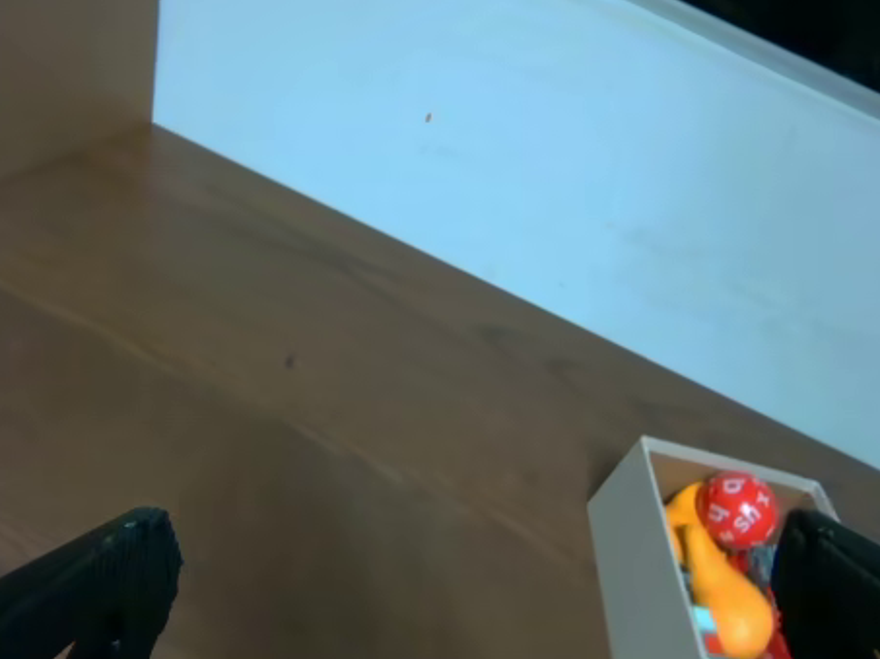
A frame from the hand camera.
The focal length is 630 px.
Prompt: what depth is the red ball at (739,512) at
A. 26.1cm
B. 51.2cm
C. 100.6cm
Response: B

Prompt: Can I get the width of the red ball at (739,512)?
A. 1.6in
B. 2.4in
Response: B

